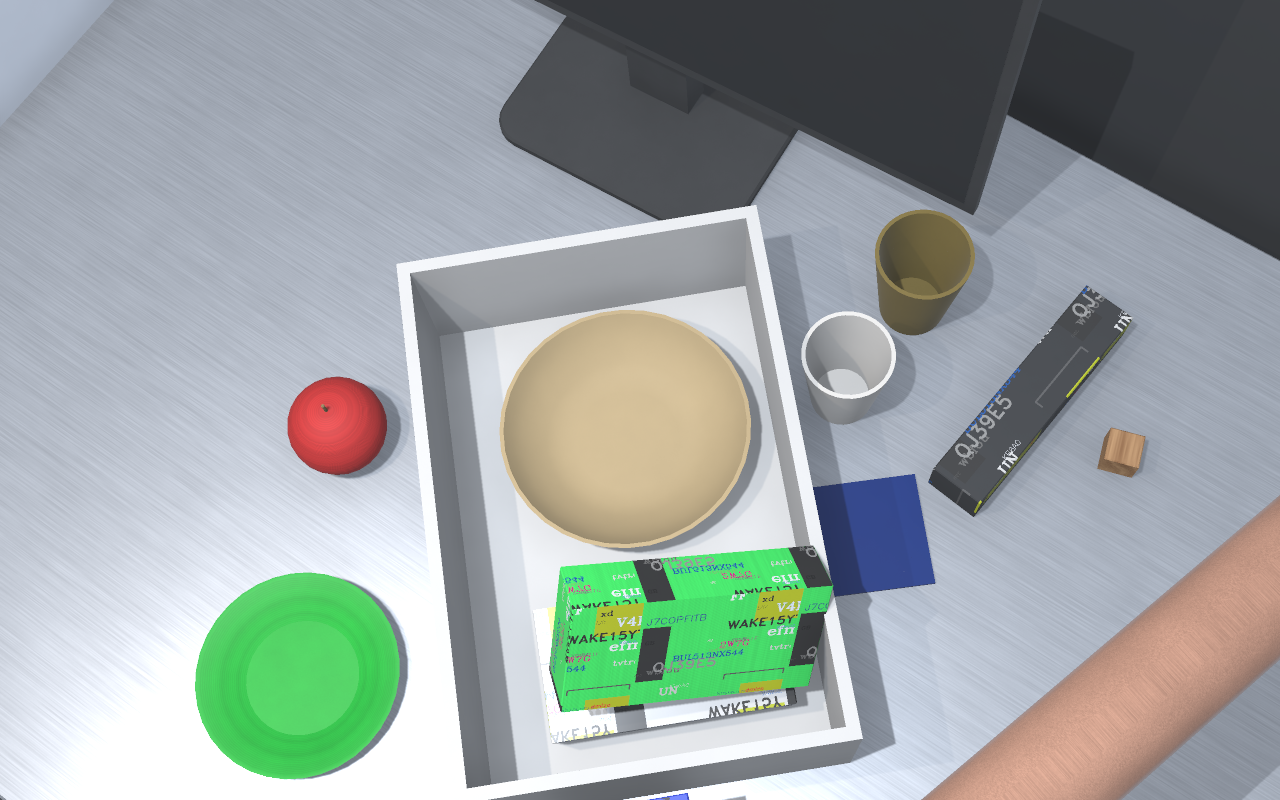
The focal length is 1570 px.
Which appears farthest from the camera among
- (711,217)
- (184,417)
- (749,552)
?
(184,417)

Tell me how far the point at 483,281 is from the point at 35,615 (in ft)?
1.372

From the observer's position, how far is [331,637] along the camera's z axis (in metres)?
1.144

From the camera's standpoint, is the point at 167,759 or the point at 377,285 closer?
the point at 167,759

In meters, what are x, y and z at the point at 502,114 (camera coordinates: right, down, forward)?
(-0.112, -0.233, 1.279)

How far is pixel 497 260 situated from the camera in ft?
3.658

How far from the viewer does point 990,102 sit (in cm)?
99.9

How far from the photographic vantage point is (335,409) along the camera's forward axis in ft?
3.731

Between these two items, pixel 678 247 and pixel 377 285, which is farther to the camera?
pixel 377 285

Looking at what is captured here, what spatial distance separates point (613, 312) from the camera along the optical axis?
3.870ft

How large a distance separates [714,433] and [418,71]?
41.0cm

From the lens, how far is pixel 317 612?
1.147 m

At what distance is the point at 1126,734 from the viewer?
549mm

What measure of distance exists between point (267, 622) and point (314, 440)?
0.139 meters

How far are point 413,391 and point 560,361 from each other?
0.144 m

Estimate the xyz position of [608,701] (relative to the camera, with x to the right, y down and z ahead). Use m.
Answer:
(-0.020, 0.195, 1.010)

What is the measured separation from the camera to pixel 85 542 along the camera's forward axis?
1.185 m

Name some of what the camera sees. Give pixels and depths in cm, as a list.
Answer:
- tile [874,535]: 114.7 cm
- box [1029,400]: 114.1 cm
